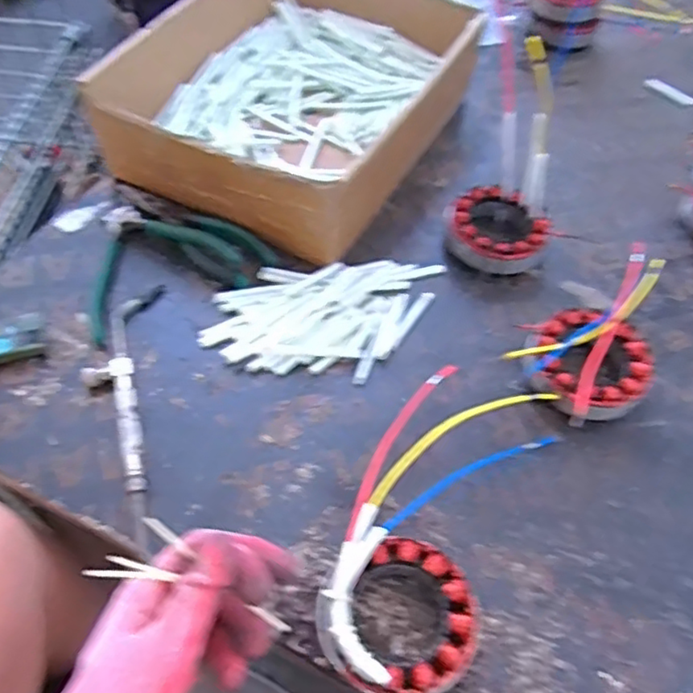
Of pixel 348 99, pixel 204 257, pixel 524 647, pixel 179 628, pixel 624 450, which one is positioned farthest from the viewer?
pixel 348 99

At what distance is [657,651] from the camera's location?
0.36 metres

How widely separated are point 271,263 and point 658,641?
39.0cm

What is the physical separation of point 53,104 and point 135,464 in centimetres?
84.2

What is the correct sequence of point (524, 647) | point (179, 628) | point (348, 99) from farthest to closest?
1. point (348, 99)
2. point (524, 647)
3. point (179, 628)

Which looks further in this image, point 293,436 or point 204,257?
point 204,257

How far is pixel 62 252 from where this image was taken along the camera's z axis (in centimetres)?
53.7

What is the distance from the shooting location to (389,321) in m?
0.50

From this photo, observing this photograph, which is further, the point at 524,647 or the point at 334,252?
the point at 334,252

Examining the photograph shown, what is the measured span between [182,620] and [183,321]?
25.6 centimetres

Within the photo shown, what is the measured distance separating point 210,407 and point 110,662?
19.4 centimetres

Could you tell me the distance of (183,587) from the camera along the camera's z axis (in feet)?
1.02

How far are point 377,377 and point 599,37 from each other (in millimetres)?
572

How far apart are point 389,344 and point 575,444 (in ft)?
0.51

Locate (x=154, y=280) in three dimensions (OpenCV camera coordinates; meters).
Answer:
(-0.156, -0.053, 0.520)

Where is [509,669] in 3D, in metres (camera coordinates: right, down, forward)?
(0.095, 0.189, 0.359)

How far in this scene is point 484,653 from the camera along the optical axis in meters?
0.36

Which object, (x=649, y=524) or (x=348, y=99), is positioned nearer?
(x=649, y=524)

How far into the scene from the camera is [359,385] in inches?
18.44

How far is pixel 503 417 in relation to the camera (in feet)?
1.49

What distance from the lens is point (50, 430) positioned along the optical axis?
0.44 m

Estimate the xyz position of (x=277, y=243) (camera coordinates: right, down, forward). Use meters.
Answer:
(-0.058, -0.086, 0.540)

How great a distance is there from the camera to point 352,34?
0.69m
